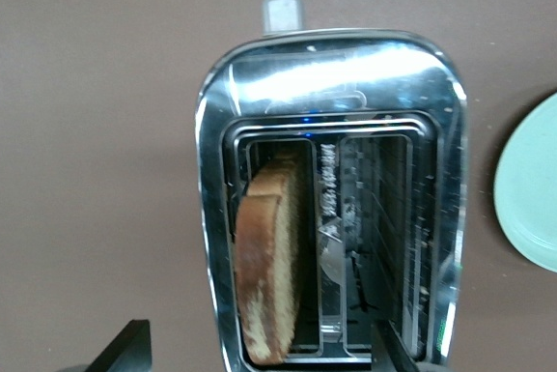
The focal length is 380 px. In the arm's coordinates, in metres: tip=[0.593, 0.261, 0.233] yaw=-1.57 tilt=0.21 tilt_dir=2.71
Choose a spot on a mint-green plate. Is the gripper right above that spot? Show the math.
Mint-green plate: at (543, 177)
Spot straight below the gripper: (267, 307)
Gap right in the image ~ 0.250 m
Gap up in the image ~ 0.005 m
Image right, in the arm's axes = (cos(yaw), sin(yaw)) = (cos(-1.57), sin(-1.57)) = (0.001, -1.000)
Image up, in the arm's axes = (-sin(yaw), cos(yaw)) = (1.000, 0.001)
Move = gap right * image right + gap up * image up = 0.250 * (0.001, -1.000) + 0.005 * (1.000, 0.001) = (0.005, -0.250) m
Target = tip + move = (0.593, 0.261) + (0.005, -0.250) = (0.598, 0.011) m
Distance to move = sqrt(0.005**2 + (-0.250)**2) = 0.250 m
Lined up (within 0.02 m)? 0.250 >= 0.02, so no
